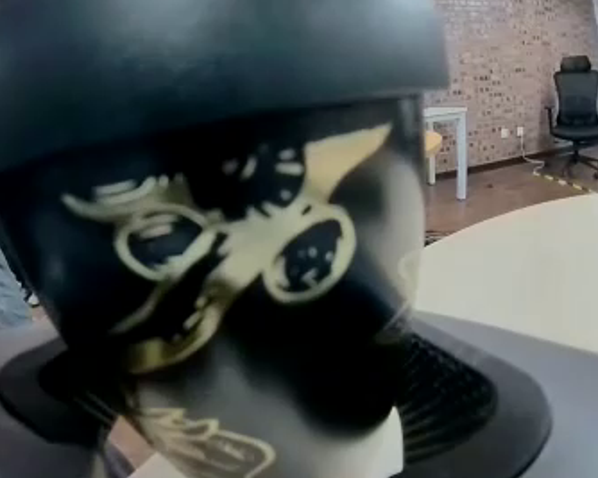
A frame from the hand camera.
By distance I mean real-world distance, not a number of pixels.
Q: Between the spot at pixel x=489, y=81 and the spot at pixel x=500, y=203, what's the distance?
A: 4.5 feet
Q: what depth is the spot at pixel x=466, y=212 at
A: 6.5 feet
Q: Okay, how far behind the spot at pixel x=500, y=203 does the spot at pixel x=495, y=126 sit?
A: 1.6 feet
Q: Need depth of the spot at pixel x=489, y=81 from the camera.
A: 7.5 feet
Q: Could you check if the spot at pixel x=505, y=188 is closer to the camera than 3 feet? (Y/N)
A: N
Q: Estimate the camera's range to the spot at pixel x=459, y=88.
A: 7.5 feet
